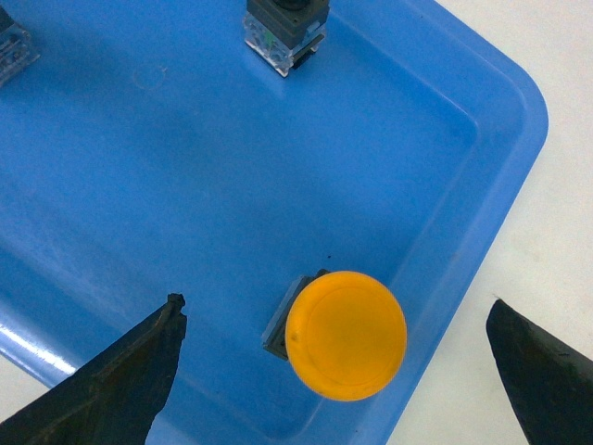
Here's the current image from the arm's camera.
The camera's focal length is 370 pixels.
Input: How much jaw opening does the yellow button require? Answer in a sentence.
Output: A gripper closing on the yellow button needs an opening of about 37 mm.
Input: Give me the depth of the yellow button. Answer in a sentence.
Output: From the viewpoint of this photo, the yellow button is 107 mm away.
